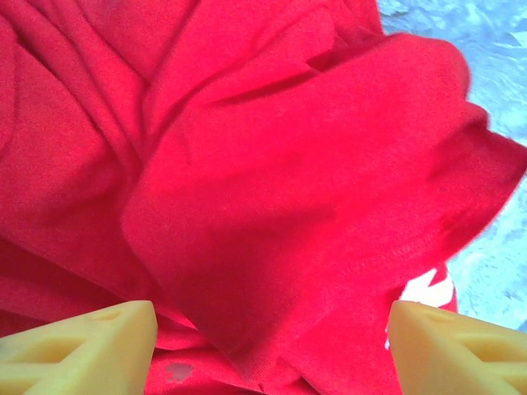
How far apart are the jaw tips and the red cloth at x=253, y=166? 5.7 cm
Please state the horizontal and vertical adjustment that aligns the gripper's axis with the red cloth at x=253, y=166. 0.7 cm left and 2.9 cm up
